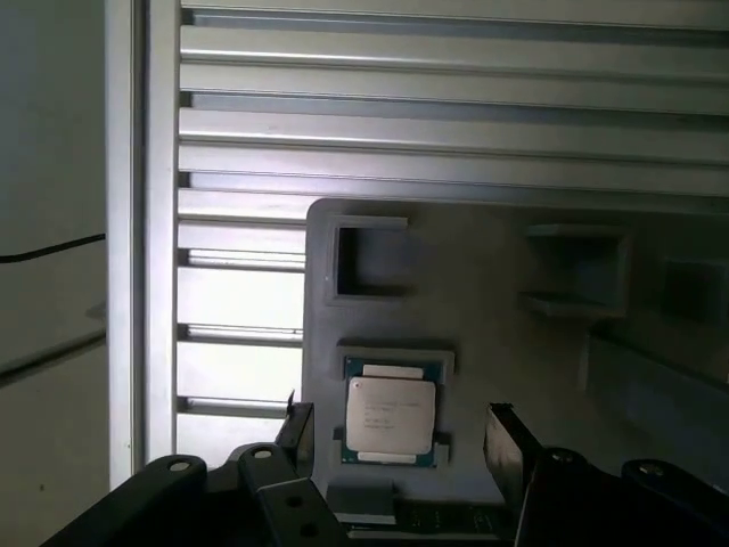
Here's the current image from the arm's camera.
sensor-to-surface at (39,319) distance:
109.3cm
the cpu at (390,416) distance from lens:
21.6cm
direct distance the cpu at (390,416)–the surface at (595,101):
18.5cm
